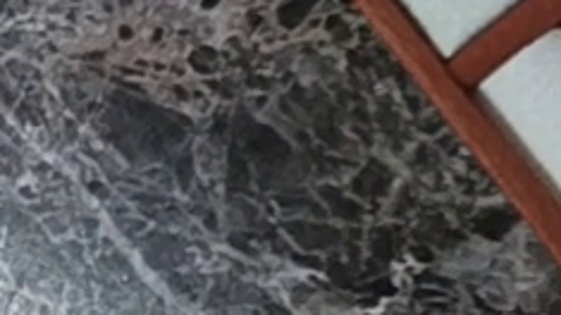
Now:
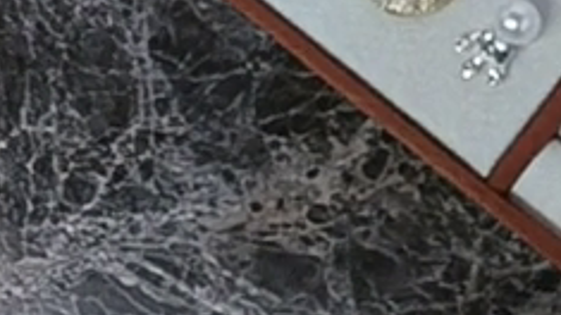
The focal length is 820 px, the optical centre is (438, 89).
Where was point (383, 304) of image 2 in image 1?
[262, 202]
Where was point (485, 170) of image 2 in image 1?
[449, 47]
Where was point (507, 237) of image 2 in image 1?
[452, 150]
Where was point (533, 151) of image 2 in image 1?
[525, 37]
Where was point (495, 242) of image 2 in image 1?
[434, 153]
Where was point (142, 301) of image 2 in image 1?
out of view
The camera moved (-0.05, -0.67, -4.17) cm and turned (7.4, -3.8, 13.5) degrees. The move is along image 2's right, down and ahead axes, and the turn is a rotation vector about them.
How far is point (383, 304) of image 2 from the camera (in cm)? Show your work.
Same point in image 1: (262, 202)
Lens distortion: small
Without the rotation = (262, 202) rotated by (-7.4, 3.8, -13.5) degrees = (358, 342)
Shift in y = 342 − 304 = 38 px
Pixels from centre = 342 − 89 = 253 px
Depth = (focal length × move down − pixels from centre × move ahead) / shift = (820 × (-0.67) − 253 × (-4.17)) / 38 = (-549.4 − (-1055.01)) / 38 = 505.61 / 38 = 13.3 cm
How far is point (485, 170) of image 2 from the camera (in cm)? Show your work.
Same point in image 1: (449, 47)
Lens distortion: small
Without the rotation = (449, 47) rotated by (-7.4, 3.8, -13.5) degrees = (505, 144)
Shift in y = 144 − 170 = -26 px
Pixels from centre = 144 − 89 = 55 px
Depth = (focal length × move down − pixels from centre × move ahead) / shift = (820 × (-0.67) − 55 × (-4.17)) / (-26) = (-549.4 − (-229.35)) / (-26) = -320.05 / (-26) = 12.3 cm
